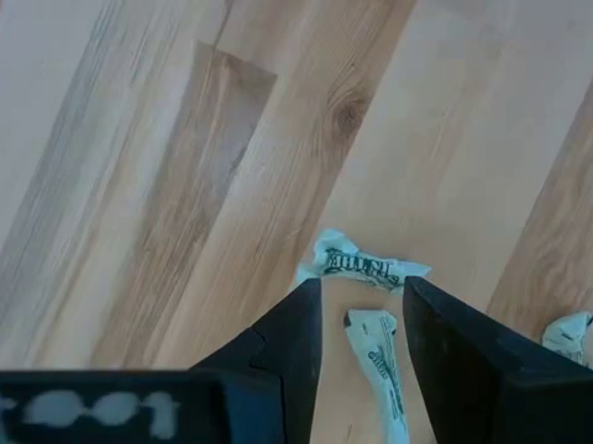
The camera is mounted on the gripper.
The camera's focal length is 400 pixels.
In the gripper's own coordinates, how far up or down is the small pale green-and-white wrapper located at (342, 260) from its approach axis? Down 0.020 m.
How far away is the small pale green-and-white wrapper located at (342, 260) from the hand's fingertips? 0.069 m.
